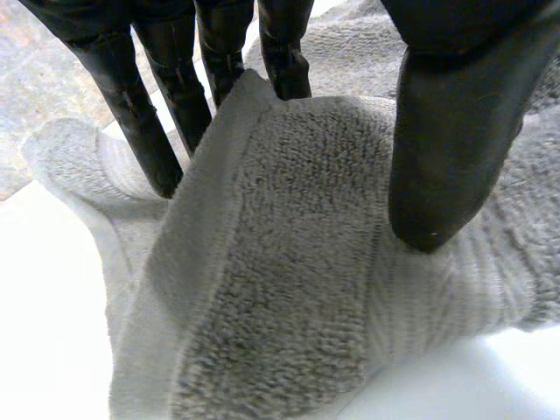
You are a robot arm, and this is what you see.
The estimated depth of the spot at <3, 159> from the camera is 18.4 inches.
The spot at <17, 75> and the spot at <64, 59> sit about 2.4 inches from each other.
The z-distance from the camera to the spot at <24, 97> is 18.0 inches.
